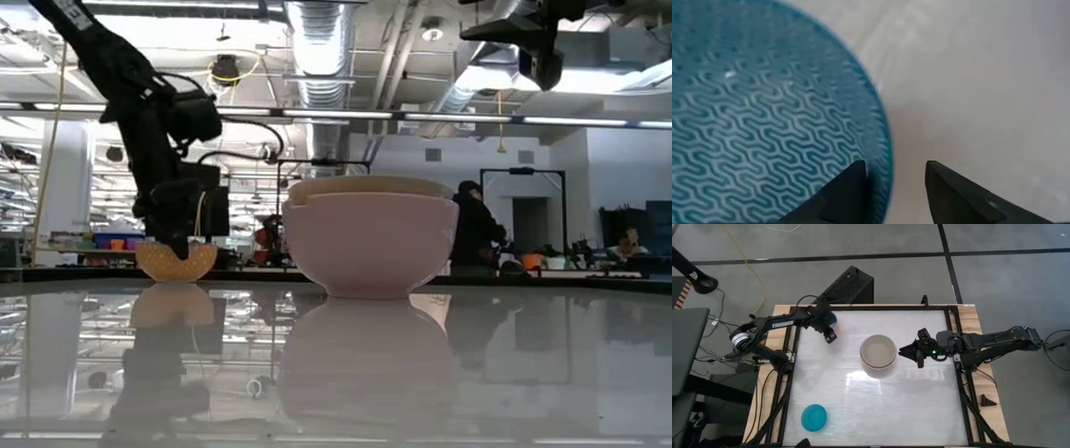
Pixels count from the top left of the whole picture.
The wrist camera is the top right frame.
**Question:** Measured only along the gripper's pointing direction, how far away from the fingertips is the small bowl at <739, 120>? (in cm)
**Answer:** 1.7 centimeters ahead.

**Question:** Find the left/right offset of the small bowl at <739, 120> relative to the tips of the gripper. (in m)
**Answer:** Estimate: 0.074 meters left.

